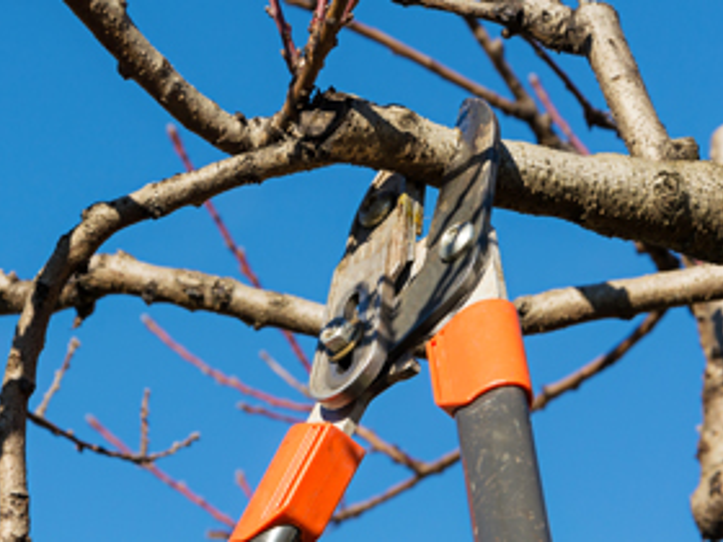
<question>From where this photo was taken, how far away is the bare branch @ x=685, y=292? Reply in plain English.</question>
<answer>The depth at the bare branch @ x=685, y=292 is 91.2 centimeters.</answer>
<question>From where this photo was taken, how far away is the curved blade @ x=453, y=230? Reply in plain English.</question>
<answer>The depth at the curved blade @ x=453, y=230 is 63.3 centimeters.</answer>
<question>From where this photo was taken, how far away is point x=404, y=220? Reply in plain English.</question>
<answer>The depth at point x=404, y=220 is 65.8 centimeters.</answer>
<question>From where this photo was taken, how far away is the thin twig @ x=40, y=419? Reply in plain English.</question>
<answer>The depth at the thin twig @ x=40, y=419 is 86.2 centimeters.</answer>
<question>From where this photo was taken, how far away is the lopper jaw @ x=406, y=269? Reply in plain English.</question>
<answer>The depth at the lopper jaw @ x=406, y=269 is 65.5 centimeters.</answer>
